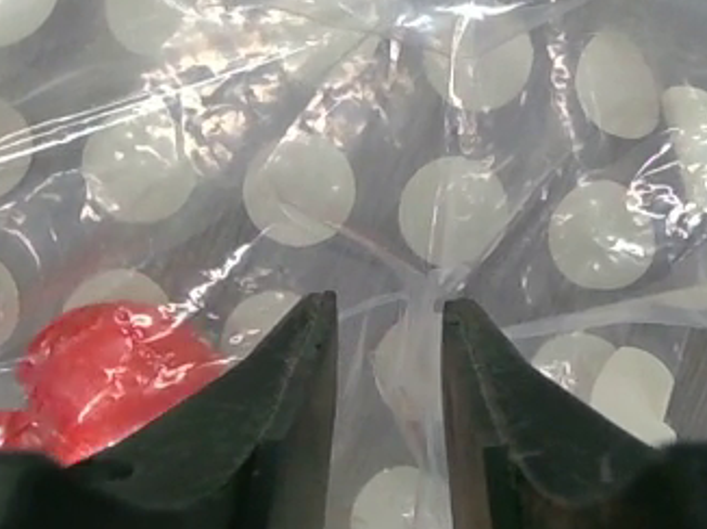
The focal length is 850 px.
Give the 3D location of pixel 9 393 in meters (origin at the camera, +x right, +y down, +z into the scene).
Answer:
(-0.089, 0.033, 0.227)

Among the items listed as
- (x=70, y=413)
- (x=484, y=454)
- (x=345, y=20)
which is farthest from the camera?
(x=345, y=20)

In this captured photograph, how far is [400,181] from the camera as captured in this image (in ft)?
0.736

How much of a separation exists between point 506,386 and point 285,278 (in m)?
0.132

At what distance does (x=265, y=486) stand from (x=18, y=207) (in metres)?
0.165

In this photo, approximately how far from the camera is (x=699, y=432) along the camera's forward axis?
23.7 cm

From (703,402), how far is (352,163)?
0.119 m

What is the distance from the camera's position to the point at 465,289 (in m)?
0.229

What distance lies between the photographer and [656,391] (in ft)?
0.769

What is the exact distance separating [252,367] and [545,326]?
0.137 metres

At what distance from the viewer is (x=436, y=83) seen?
0.221 metres

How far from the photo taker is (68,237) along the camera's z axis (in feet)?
0.732

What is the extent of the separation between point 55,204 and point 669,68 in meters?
0.166

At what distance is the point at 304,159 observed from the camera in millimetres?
222

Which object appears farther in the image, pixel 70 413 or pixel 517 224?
pixel 517 224

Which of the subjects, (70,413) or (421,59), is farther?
(421,59)

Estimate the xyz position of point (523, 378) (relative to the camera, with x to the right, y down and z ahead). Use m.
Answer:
(0.021, 0.014, 0.104)

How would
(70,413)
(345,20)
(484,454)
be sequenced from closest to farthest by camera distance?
(484,454), (70,413), (345,20)

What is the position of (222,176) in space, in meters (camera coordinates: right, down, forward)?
(-0.034, -0.023, 0.222)

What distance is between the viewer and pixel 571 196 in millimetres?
226

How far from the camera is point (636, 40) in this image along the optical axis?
0.221 meters

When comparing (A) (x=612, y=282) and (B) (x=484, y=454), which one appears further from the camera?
(A) (x=612, y=282)

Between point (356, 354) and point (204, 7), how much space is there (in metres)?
0.099
